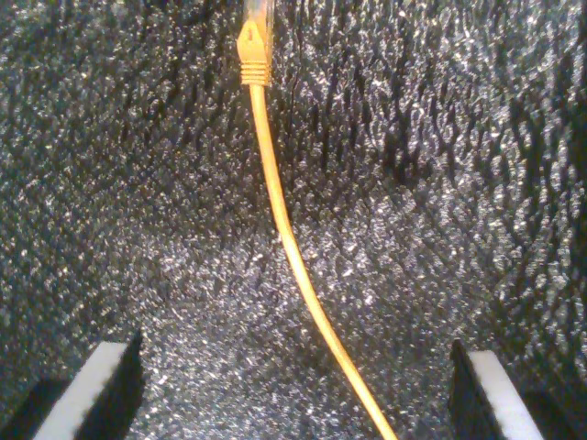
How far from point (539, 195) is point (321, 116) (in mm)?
114

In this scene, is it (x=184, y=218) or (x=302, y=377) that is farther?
(x=302, y=377)

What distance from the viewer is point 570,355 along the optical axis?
300mm

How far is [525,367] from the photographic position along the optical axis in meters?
0.300

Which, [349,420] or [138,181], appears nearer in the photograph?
[138,181]

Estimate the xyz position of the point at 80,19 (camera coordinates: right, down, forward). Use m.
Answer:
(-0.091, -0.082, 0.233)

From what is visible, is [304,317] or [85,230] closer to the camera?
[85,230]

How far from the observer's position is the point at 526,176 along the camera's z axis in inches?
10.64

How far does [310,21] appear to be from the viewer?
242mm

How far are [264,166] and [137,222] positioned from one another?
64mm

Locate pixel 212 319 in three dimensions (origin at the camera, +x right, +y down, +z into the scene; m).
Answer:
(-0.043, 0.049, 0.272)

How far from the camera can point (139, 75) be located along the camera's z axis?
0.792ft

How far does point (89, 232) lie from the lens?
0.254 m

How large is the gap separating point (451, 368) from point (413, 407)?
2.9cm

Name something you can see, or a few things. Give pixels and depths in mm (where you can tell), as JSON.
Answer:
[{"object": "cable", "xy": [291, 247]}, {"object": "plug", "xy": [256, 41], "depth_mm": 236}]

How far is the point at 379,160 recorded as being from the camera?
0.263 m

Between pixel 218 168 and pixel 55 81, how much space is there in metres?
0.077

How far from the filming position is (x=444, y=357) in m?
0.294
